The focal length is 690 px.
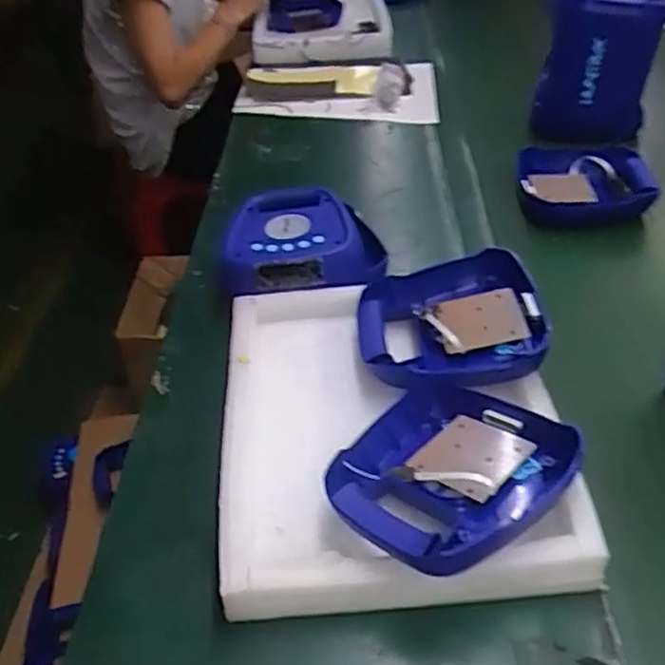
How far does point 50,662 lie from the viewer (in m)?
1.102

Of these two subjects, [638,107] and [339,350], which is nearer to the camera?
[339,350]

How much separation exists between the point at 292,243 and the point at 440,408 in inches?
10.42

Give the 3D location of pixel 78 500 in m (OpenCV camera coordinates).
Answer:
(-0.528, 0.348, 1.428)

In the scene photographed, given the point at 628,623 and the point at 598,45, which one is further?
the point at 598,45

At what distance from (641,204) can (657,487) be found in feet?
1.234

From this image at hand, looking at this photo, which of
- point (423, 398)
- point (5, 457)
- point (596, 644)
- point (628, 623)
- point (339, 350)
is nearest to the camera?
point (596, 644)

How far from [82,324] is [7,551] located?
59.2cm

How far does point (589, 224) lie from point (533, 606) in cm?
60.1

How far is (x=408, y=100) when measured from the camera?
1295mm

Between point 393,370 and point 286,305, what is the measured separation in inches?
6.27

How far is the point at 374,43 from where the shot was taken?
4.952ft

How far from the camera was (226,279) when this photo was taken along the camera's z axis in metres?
0.763

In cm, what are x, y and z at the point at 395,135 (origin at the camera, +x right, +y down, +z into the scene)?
(10.2, -31.8, 111.0)

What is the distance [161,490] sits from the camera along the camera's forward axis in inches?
23.66

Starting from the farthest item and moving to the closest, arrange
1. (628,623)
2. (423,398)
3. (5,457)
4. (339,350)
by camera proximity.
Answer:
(5,457), (628,623), (339,350), (423,398)

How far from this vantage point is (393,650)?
0.500 m

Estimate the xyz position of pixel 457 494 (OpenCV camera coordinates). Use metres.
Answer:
(0.096, 0.124, 0.528)

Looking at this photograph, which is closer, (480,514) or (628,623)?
(480,514)

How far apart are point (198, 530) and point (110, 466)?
2.977 feet

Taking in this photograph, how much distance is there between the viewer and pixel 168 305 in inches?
63.63

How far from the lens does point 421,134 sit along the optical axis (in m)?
1.089

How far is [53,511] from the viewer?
1453 mm
